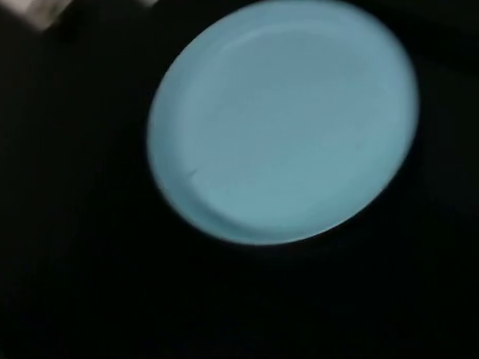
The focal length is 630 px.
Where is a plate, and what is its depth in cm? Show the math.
Pixel: (283, 116)
Edge pixels: (184, 218), (380, 23)
Apparent span = sqrt((380 - 184)^2 + (218 - 23)^2) = 276 px
Real span ≈ 19.2 cm
Depth = focal length * real span / apparent span = 630 * 19.2 / 276 = 43.8 cm
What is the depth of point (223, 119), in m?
0.455
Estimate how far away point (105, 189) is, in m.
0.467
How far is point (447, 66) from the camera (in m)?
0.420
